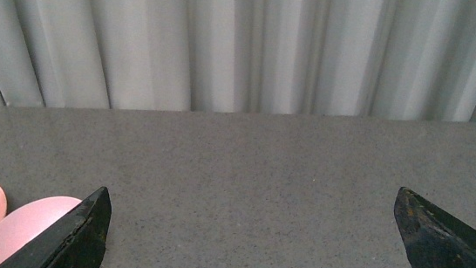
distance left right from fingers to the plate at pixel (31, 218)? Left: 24.4 centimetres
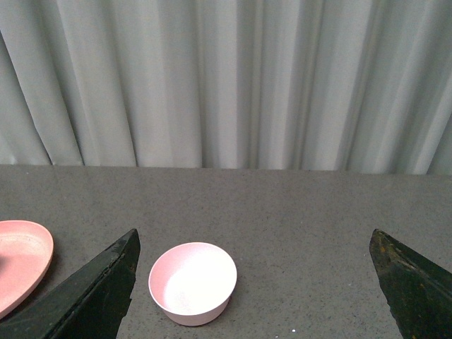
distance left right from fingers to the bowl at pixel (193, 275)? Left: 6.0 centimetres
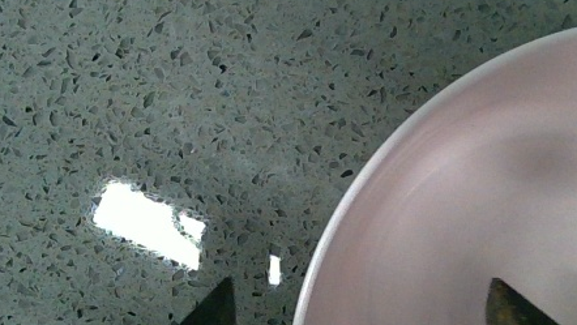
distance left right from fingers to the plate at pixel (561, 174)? Right: 5.1 centimetres
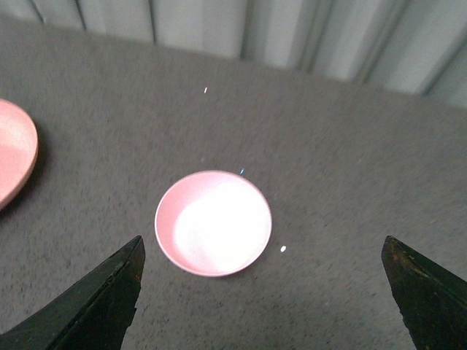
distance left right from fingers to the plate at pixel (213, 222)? Left: 3.3 centimetres
